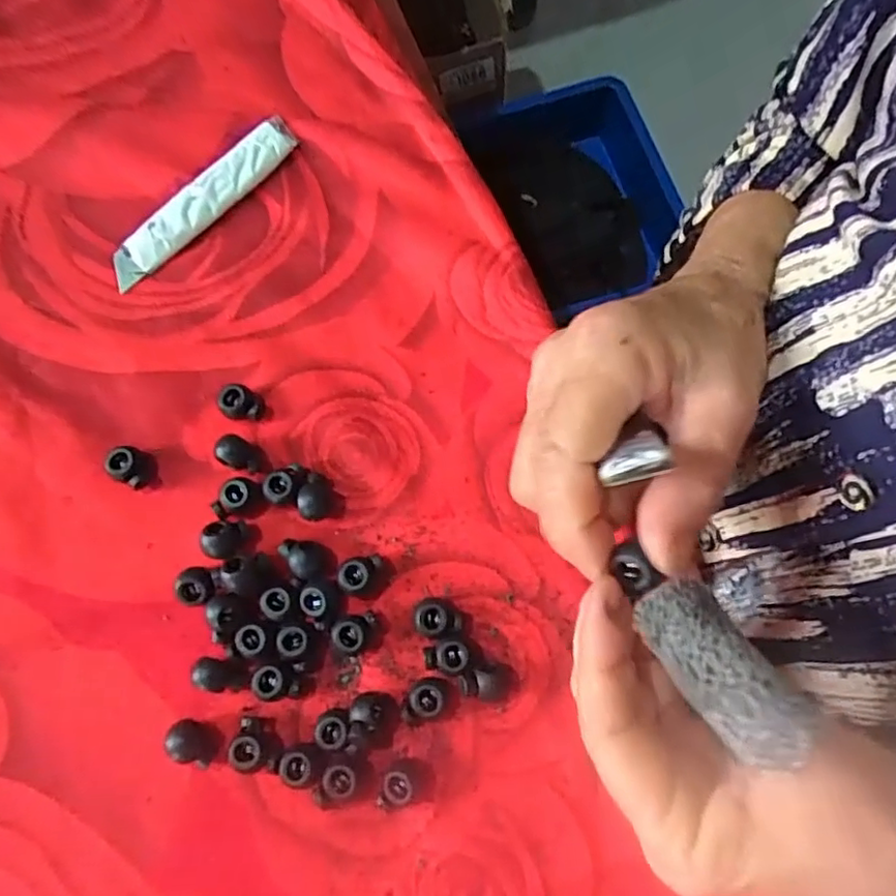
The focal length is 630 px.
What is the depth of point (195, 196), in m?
0.295
